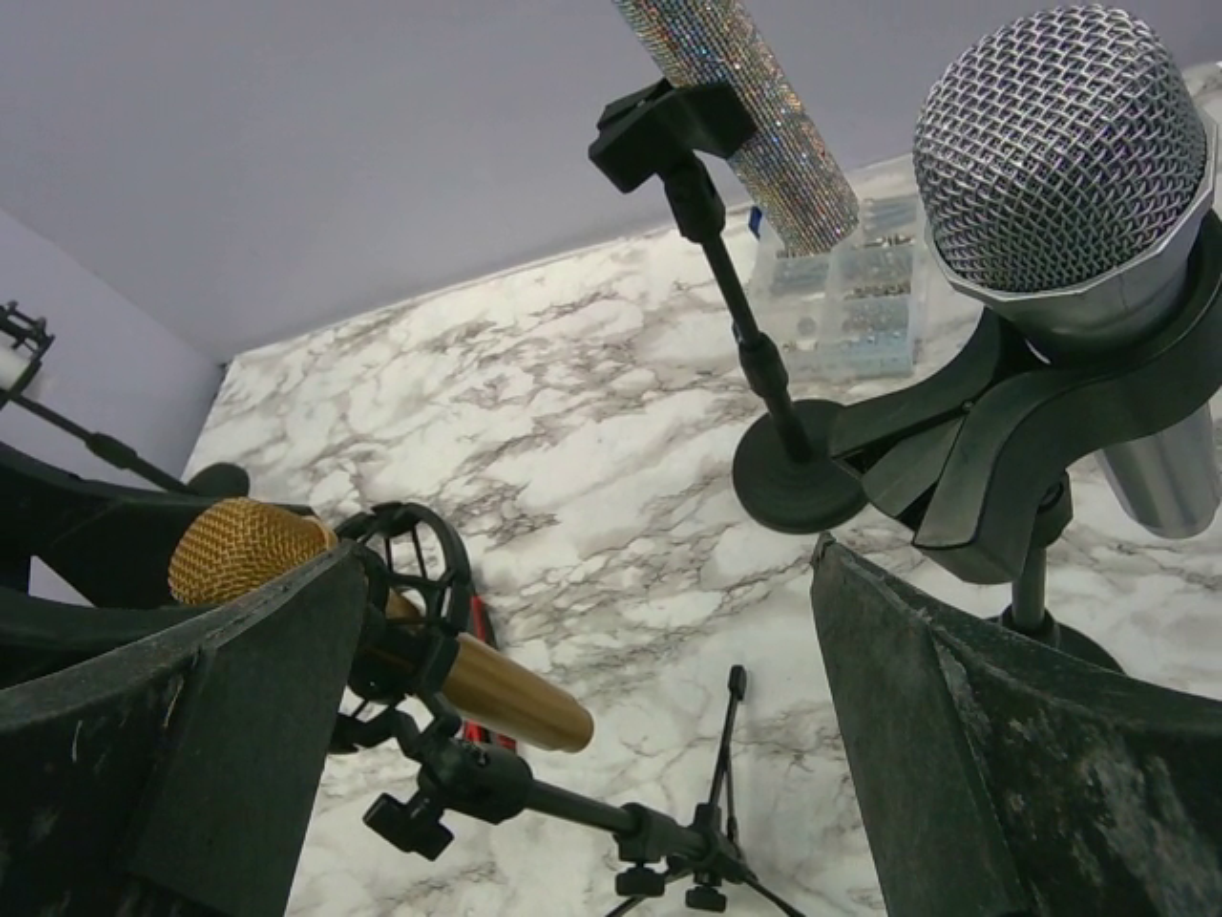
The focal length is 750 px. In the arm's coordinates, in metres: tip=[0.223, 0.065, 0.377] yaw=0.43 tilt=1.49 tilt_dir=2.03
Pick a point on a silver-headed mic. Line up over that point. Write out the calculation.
Silver-headed mic: pixel (1060, 172)
Where the gripper would land: (871, 833)
Gap right in the picture ≈ 0.096 m
Gap up in the picture ≈ 0.037 m
Picture right, in the arm's axes = (cos(yaw), sin(yaw)) = (cos(0.43), sin(0.43)) = (0.909, 0.417)
Picture up, in the arm's axes = (-sin(yaw), cos(yaw)) = (-0.417, 0.909)
Move = gap right × picture right + gap up × picture up = 0.096 × (0.909, 0.417) + 0.037 × (-0.417, 0.909) = (0.072, 0.074) m
New position = tip + move = (0.223, 0.065) + (0.072, 0.074) = (0.295, 0.139) m
Length of the move = √(0.072² + 0.074²) = 0.103 m
Lined up already (within 0.02 m)? 0.103 ≥ 0.02, so no
